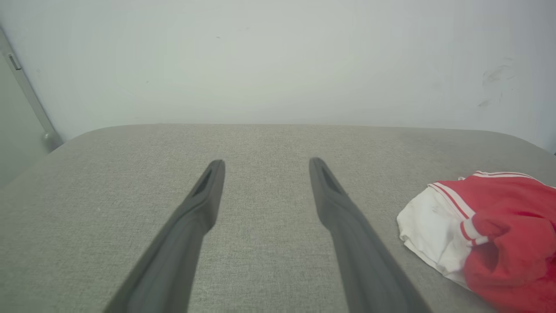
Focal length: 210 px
> What's the camera depth reading for the garment at x=490, y=234?
0.174 m
> camera to point x=478, y=90 distance pls
0.640 m
> Which object, point x=165, y=111 or point x=428, y=198, has more distance to the camera?
Point x=165, y=111
